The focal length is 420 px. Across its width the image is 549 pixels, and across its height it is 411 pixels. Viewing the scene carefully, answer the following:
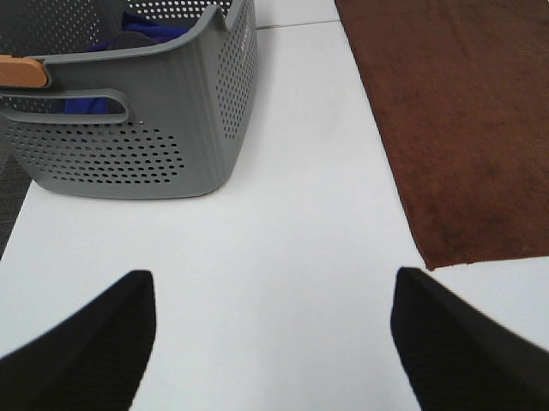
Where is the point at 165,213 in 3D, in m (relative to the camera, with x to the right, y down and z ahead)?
(-0.115, 0.029, 0.454)

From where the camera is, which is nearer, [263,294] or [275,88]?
[263,294]

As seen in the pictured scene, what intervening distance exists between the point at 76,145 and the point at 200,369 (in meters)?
0.233

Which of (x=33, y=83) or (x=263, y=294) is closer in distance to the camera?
(x=33, y=83)

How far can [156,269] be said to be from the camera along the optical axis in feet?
1.348

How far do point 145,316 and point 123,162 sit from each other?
0.330m

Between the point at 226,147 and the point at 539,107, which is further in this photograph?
the point at 539,107

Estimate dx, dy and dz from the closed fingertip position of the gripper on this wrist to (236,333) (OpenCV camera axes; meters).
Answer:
(-0.031, 0.094, 0.244)

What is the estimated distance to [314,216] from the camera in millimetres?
439

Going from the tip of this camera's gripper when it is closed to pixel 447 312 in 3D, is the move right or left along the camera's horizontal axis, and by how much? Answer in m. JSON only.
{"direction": "right", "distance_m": 0.037}

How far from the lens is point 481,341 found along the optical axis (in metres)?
0.080

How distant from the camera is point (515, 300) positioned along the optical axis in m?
0.369

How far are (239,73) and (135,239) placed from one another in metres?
0.210

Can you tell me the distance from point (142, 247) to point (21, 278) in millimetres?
117

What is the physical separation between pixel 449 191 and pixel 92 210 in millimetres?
384

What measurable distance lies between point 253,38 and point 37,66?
284mm

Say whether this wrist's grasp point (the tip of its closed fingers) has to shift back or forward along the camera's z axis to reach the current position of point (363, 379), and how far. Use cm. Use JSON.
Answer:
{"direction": "forward", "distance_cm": 21.4}

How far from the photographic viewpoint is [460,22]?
25.79 inches

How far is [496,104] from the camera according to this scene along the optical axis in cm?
53.1

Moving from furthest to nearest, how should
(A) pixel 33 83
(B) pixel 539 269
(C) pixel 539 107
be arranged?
1. (C) pixel 539 107
2. (B) pixel 539 269
3. (A) pixel 33 83

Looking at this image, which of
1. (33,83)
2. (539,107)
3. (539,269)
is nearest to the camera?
(33,83)

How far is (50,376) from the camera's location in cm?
6.8

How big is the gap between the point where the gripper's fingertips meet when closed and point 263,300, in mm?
271

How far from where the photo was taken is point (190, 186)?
1.455ft

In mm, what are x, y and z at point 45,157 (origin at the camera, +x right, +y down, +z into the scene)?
(-226, -29, 426)

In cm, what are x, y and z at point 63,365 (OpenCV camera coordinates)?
(-3.5, 3.0, 7.2)

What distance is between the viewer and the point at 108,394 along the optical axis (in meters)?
0.089
